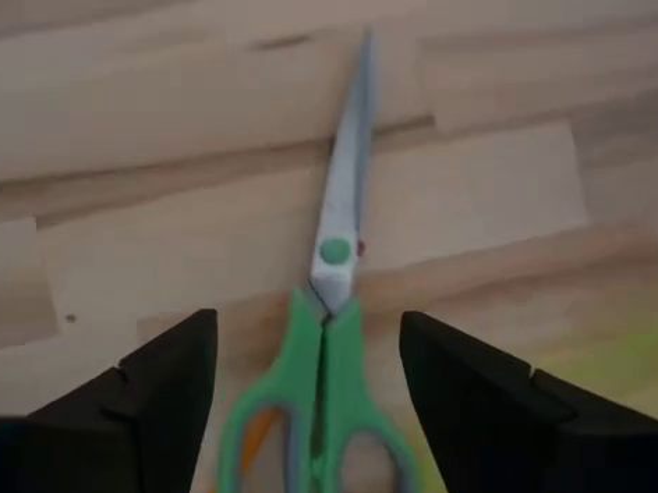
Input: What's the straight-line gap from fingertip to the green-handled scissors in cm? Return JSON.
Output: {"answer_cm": 5.9}
